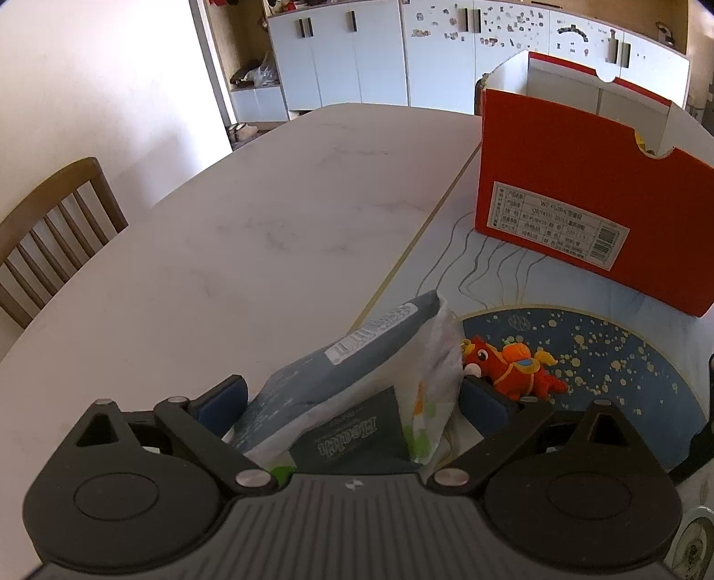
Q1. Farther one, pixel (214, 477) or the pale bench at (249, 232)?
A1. pale bench at (249, 232)

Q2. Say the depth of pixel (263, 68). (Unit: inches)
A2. 85.6

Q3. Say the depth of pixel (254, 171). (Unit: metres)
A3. 0.346

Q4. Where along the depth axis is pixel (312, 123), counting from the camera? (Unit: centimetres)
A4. 43.1

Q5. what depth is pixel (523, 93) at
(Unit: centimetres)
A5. 33.6

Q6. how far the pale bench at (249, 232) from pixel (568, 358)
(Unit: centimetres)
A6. 24.9

